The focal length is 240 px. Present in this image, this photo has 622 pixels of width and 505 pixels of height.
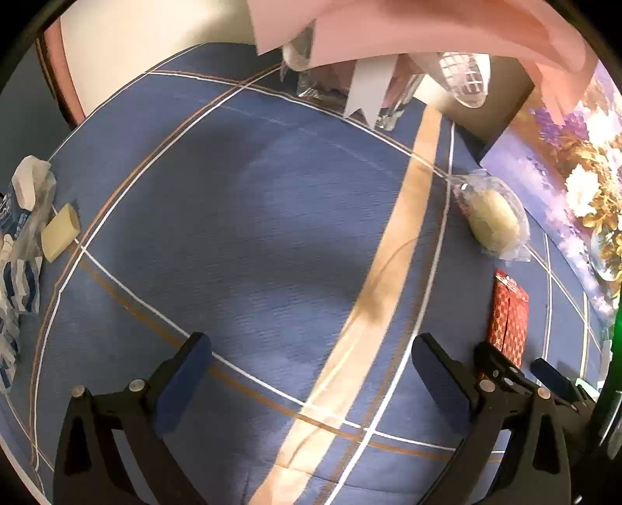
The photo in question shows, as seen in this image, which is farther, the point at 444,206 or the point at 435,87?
the point at 435,87

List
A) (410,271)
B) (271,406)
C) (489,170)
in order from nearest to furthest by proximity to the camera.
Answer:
(271,406), (410,271), (489,170)

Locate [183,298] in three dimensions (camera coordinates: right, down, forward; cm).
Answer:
(-7.3, 1.8, 12.4)

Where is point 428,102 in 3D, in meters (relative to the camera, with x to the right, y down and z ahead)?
(0.169, -0.235, 0.250)

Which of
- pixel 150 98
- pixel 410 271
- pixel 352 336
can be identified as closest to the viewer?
pixel 352 336

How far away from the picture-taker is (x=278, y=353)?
0.123 metres

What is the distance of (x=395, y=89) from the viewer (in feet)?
0.560

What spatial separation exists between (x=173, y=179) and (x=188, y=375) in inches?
5.49

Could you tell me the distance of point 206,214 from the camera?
14.3 cm

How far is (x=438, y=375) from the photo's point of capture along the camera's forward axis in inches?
3.15

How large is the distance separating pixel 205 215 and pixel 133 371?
4.33 inches

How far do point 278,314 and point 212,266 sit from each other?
48 millimetres

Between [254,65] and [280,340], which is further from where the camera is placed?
[254,65]

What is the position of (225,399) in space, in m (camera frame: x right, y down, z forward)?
(-0.046, 0.072, 0.109)

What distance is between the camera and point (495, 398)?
54 mm

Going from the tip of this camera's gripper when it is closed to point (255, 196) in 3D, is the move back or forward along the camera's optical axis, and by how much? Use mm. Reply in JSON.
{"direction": "forward", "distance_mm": 23}

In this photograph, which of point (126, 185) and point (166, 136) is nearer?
point (126, 185)

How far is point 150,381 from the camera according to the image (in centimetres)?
6.4

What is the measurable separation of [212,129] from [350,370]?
213 mm

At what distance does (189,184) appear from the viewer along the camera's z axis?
149 mm

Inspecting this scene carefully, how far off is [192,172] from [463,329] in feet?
0.763

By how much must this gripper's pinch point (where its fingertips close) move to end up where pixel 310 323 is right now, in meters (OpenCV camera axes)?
(0.001, -0.003, 0.001)

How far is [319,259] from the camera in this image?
146 millimetres

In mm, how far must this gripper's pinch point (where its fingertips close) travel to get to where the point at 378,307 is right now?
44

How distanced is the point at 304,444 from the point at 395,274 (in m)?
0.120

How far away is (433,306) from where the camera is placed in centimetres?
14.8

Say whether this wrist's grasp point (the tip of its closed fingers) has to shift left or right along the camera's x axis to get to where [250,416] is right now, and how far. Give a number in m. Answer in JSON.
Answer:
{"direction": "left", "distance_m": 0.032}
